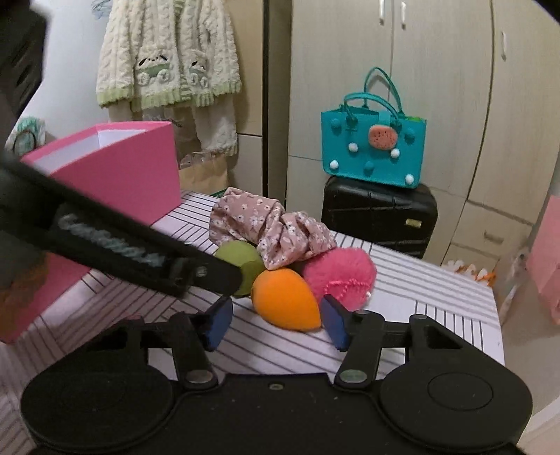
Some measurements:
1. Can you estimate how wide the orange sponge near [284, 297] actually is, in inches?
1.7 in or so.
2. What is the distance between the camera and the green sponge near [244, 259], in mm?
Its depth is about 186 mm.
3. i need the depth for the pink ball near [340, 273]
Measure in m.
Maybe 0.175 m.
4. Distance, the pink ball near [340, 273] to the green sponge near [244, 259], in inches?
About 2.7 in.
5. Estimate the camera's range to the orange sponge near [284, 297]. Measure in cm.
I'd say 16.2 cm.
